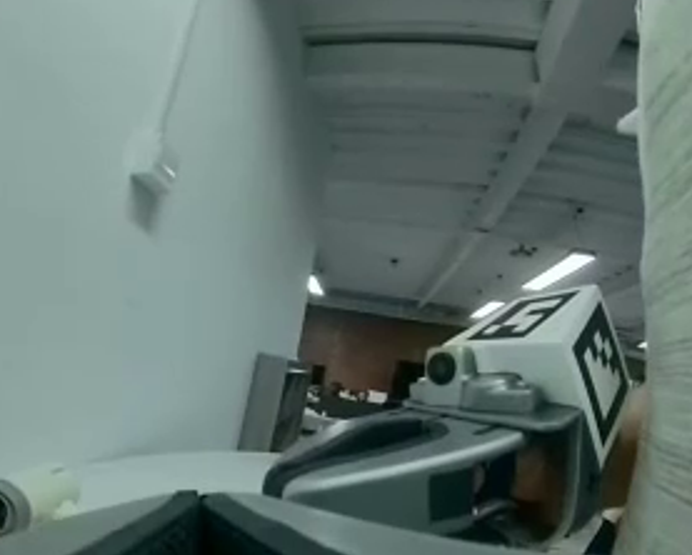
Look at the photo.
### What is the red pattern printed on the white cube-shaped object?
The pattern on the white cube-shaped object is black, not red, and looks like square markers.

### What's the camera depth reading for the spot at column 18, row 436? Reply in plain English.
0.36 meters or so.

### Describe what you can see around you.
You are in an indoor space with a pale wall on the left and a white beamed ceiling with lights overhead. On the right is a gripper-like device with a small camera and a white block carrying black square markers. Part of a pale sleeve-like surface runs along the right edge, and a cluttered area is visible in the background.

### Who's farther from the camera here, the spot at column 485, row 173 or the spot at column 375, row 101? Reply in plain English.
That's the spot at column 485, row 173.

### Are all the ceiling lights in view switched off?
No, they are lit.

### is the spot at column 296, row 491 more distant from the lens than the point at pixel column 21, row 498
no

